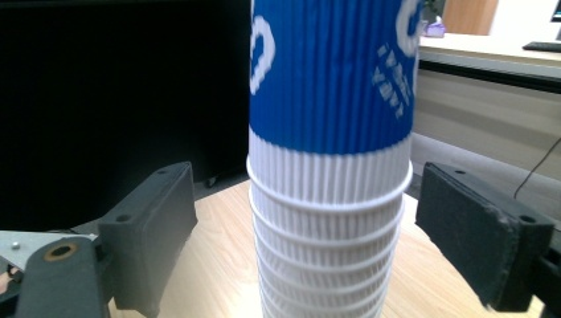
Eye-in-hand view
Depth-wise, of the surface at (455, 109) and the surface at (287, 288), the nearer is the surface at (287, 288).
Seen from the camera, the surface at (544, 72) lies at a depth of 1.14 meters.
Checking the surface at (412, 296) against the surface at (271, 188), the farther from the camera turns out to be the surface at (412, 296).
The surface at (547, 127) appears at a camera distance of 1.23 meters.
The distance from the surface at (236, 135) to the surface at (455, 109) is 1.16 meters.
The camera sees the surface at (236, 135) at a depth of 1.44 meters.
The straight-line distance between the surface at (547, 127) and the surface at (412, 296) is 1.32 meters.
